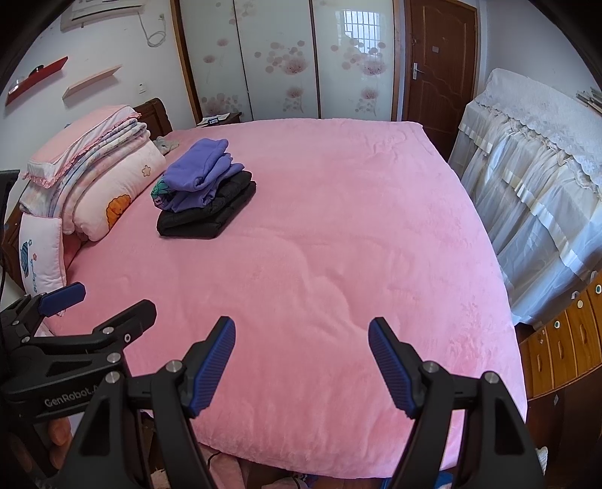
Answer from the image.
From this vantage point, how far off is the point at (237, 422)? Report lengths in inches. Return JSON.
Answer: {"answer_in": 13.4}
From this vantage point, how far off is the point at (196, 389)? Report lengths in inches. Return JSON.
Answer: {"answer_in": 2.6}
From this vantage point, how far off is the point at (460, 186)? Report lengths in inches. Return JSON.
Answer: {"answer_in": 28.3}
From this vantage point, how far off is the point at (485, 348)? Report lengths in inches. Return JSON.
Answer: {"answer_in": 14.0}
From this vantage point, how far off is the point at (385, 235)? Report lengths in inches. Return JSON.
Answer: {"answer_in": 23.4}
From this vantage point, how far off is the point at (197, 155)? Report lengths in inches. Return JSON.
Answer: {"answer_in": 26.3}
